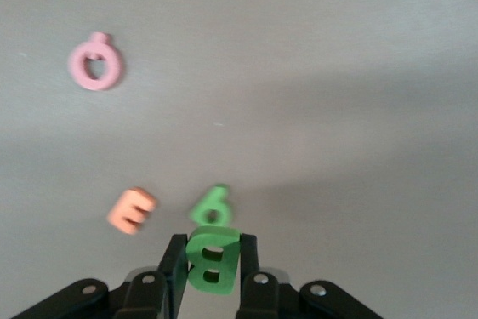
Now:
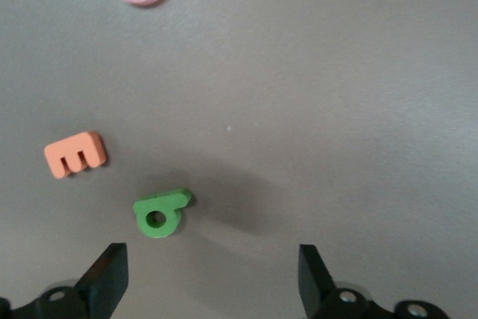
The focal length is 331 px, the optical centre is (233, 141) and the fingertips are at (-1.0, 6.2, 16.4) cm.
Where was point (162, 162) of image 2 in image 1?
[191, 175]
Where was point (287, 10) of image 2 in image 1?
[203, 26]
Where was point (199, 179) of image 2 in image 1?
[223, 171]
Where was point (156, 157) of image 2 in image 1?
[186, 175]
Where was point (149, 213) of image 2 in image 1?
[205, 215]
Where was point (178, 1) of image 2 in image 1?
[133, 68]
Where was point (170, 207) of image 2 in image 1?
[216, 201]
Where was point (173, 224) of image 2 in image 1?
[226, 211]
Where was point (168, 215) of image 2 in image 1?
[219, 208]
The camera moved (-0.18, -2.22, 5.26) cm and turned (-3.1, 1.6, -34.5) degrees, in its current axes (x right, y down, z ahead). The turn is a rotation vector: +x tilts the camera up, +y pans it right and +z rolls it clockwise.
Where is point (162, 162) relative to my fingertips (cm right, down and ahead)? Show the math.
Same point in image 1: (191, 175)
Lens distortion: small
With the camera's turn undone = (191, 175) rotated by (3.1, -1.6, 34.5) degrees = (176, 126)
Shift in y = 126 − 162 = -36 px
Pixels from centre = 126 − 141 = -15 px
Depth = (focal length × move down − pixels from centre × move ahead) ÷ shift = (331 × (-2.22) − (-15) × 5.26) ÷ (-36) = (-734.82 − (-78.9)) ÷ (-36) = -655.92 ÷ (-36) = 18.2 cm
Right of the camera = (x − centre x) × depth ÷ focal length = (162 − 233) × 18.2 ÷ 331 = -3.9 cm
Down from the camera = (y − centre y) × depth ÷ focal length = (162 − 141) × 18.2 ÷ 331 = 1.2 cm
Offset = (right, down, depth) − fingertips = (-3.9, 1.2, 18.2) − (-1.0, 6.2, 16.4) = (-2.9, -5.0, 1.8) cm
Between the fingers? no
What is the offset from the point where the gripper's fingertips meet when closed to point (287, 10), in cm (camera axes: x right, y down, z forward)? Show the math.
Same point in image 1: (203, 26)
Lens distortion: small
With the camera's turn undone = (203, 26) rotated by (3.1, -1.6, 34.5) degrees = (271, 7)
Shift in x = 271 − 287 = -16 px
Pixels from centre = 271 − 233 = 38 px
Depth = (focal length × move right − pixels from centre × move ahead) ÷ shift = (331 × (-0.18) − 38 × 5.26) ÷ (-16) = (-59.58 − 199.88) ÷ (-16) = -259.46 ÷ (-16) = 16.2 cm
Right of the camera = (x − centre x) × depth ÷ focal length = (287 − 233) × 16.2 ÷ 331 = 2.6 cm
Down from the camera = (y − centre y) × depth ÷ focal length = (10 − 141) × 16.2 ÷ 331 = -6.4 cm
Offset = (right, down, depth) − fingertips = (2.6, -6.4, 16.2) − (-1.0, 6.2, 16.4) = (3.6, -12.6, -0.2) cm
Between the fingers? no
